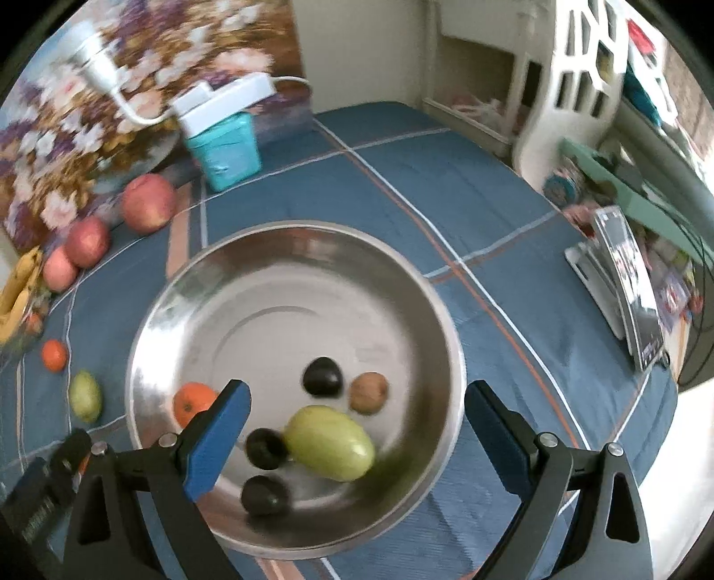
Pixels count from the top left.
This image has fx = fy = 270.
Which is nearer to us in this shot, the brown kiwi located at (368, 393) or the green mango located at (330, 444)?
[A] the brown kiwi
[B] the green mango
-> B
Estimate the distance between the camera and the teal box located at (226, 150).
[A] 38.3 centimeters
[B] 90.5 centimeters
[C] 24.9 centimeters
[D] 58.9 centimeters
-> C
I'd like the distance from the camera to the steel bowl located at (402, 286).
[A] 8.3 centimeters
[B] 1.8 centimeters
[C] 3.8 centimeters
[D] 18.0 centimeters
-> D
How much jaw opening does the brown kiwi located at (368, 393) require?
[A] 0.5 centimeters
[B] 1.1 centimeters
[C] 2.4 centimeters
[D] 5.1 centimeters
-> C
